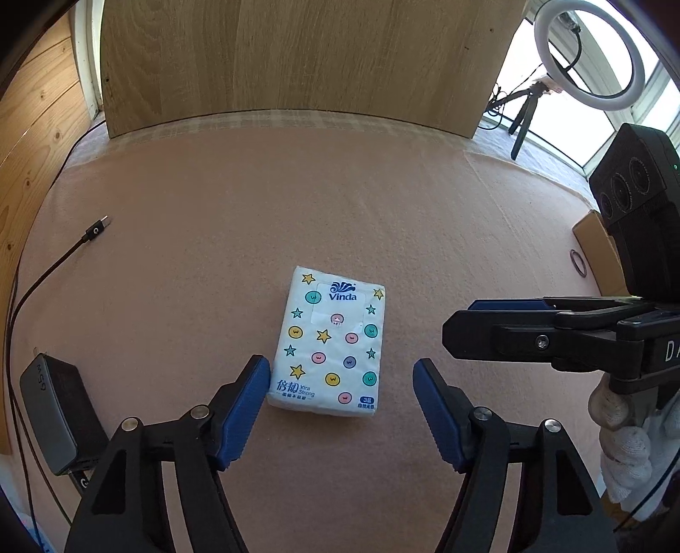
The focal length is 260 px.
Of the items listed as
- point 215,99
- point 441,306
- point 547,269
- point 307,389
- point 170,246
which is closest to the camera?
point 307,389

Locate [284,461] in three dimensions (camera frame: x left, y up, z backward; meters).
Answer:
(0.031, -0.093, -0.118)

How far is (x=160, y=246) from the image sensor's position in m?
0.153

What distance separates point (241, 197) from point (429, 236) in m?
0.159

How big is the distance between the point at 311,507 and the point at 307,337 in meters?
0.100

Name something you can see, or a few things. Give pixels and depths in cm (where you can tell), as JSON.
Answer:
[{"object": "black charger", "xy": [53, 419]}, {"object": "pink mat", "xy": [264, 221], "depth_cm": 18.1}, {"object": "ring light", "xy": [589, 53]}, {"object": "white tissue pack", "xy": [332, 346], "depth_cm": 12.4}]

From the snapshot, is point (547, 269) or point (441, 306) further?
point (547, 269)

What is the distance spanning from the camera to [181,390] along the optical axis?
12.0 centimetres

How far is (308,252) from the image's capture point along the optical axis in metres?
0.178

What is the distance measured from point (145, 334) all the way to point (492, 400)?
244 mm

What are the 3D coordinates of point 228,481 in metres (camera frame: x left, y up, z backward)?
(0.062, -0.105, -0.105)

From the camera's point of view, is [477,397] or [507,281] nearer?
[477,397]

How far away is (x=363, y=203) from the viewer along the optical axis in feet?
0.694

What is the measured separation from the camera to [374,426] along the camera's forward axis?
0.453ft

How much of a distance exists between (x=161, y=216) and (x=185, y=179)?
0.044 m

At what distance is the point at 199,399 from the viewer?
0.121 meters

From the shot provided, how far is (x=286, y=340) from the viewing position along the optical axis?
122mm

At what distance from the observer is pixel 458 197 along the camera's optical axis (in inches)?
9.99
